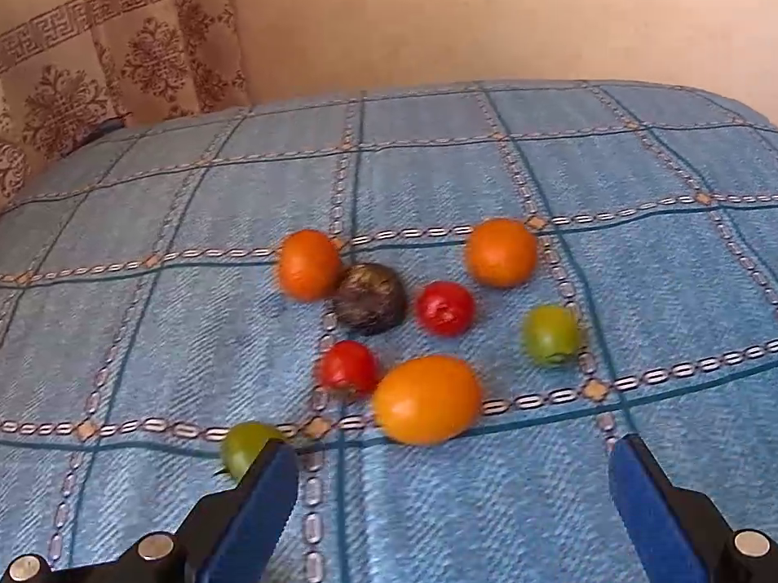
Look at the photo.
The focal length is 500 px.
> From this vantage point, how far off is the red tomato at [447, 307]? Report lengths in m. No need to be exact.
0.24
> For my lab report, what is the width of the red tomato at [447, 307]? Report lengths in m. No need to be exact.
0.03
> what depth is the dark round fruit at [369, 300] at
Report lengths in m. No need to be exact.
0.24
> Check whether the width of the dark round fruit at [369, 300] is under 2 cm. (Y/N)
N.
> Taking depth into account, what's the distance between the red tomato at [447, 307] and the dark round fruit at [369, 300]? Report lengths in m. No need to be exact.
0.04
